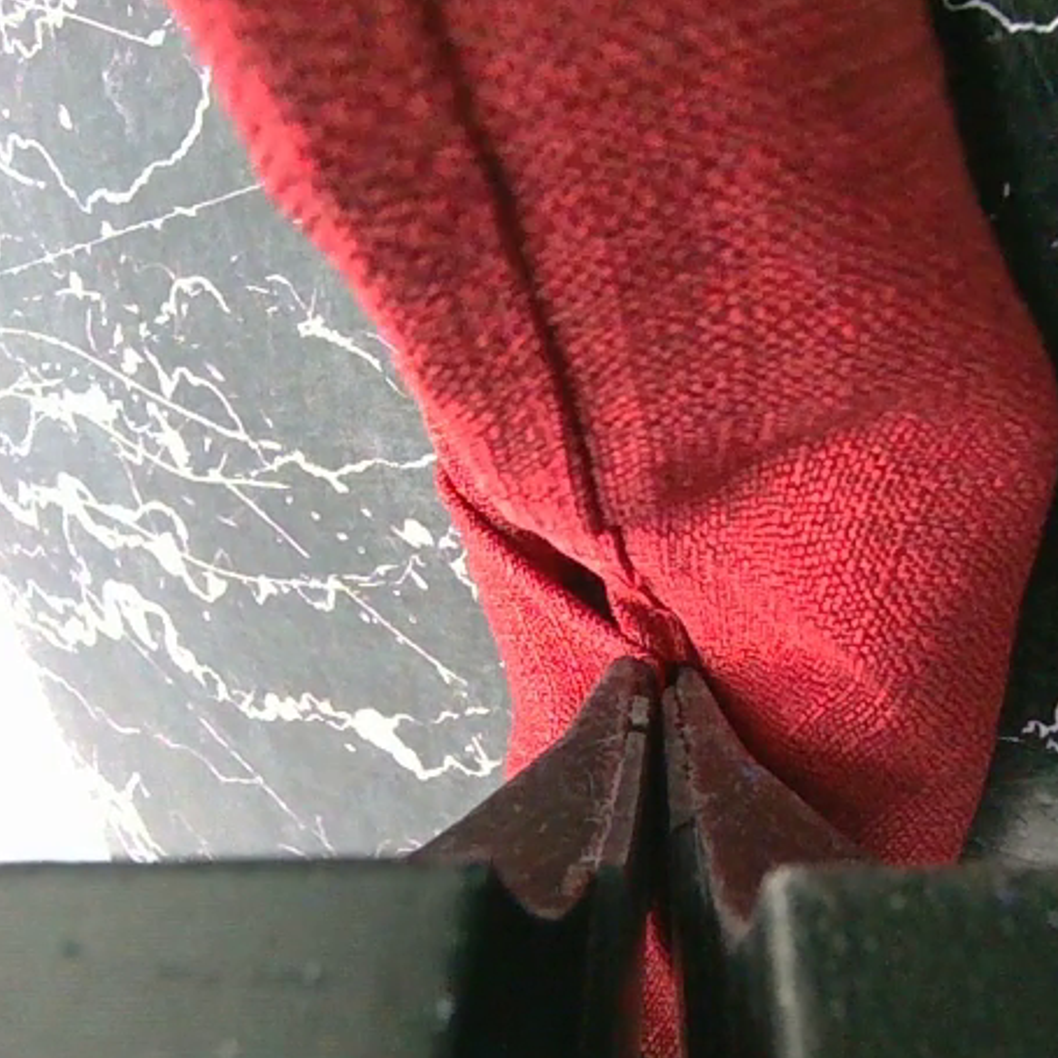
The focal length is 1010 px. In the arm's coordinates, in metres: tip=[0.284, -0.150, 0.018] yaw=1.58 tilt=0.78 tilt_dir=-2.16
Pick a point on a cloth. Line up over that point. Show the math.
Cloth: pixel (628, 189)
Spot straight below the gripper: (700, 650)
Gap right in the image ~ 0.019 m, ignoring height (the point only appears left of the landing spot because of the viewpoint)
Gap up in the image ~ 0.073 m
Image right, in the arm's axes = (cos(yaw), sin(yaw)) = (cos(1.58), sin(1.58)) = (-0.009, 1.000)
Image up, in the arm's axes = (-sin(yaw), cos(yaw)) = (-1.000, -0.009)
Move = gap right * image right + gap up * image up = 0.019 * (-0.009, 1.000) + 0.073 * (-1.000, -0.009) = (-0.073, 0.018) m
New position = tip + move = (0.284, -0.150) + (-0.073, 0.018) = (0.211, -0.132) m
Distance to move = sqrt((-0.073)**2 + 0.018**2) = 0.075 m
Lined up before the move (within 0.02 m)? 0.075 >= 0.02, so no
